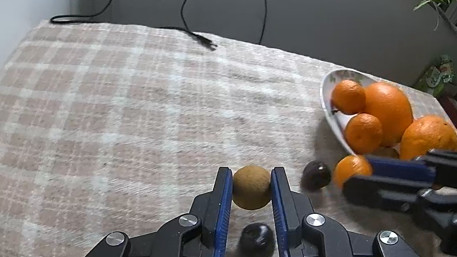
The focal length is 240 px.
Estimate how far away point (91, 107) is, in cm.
16.9
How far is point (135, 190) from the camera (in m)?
0.142
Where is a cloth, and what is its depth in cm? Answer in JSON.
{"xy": [100, 130], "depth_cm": 16.0}
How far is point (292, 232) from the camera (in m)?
0.075
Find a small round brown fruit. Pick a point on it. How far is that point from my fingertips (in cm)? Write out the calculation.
Where the fingertips would meet: at (251, 175), depth ≈ 13.1 cm
Small round brown fruit: at (250, 181), depth ≈ 11.9 cm
Forward = object depth - fingertip depth = 11.9 - 13.1 = -1.2 cm
Right of the fingertips ≈ 0.0 cm
Down from the fingertips ≈ 0.0 cm
Total distance = √(forward² + right² + down²) = √((-1.2)² + 0.0² + 0.0²) = 1.2 cm
